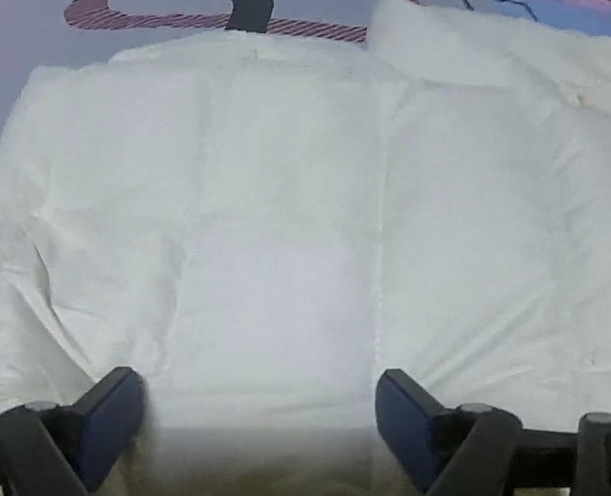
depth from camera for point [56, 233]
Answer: That's 17.3 centimetres.
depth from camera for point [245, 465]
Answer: That's 13.3 centimetres.
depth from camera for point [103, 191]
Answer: That's 18.4 centimetres.
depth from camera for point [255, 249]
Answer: That's 17.2 centimetres.
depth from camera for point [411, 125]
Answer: That's 20.6 centimetres.
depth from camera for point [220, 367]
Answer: That's 14.7 centimetres.
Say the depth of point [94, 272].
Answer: About 16.5 centimetres from the camera.
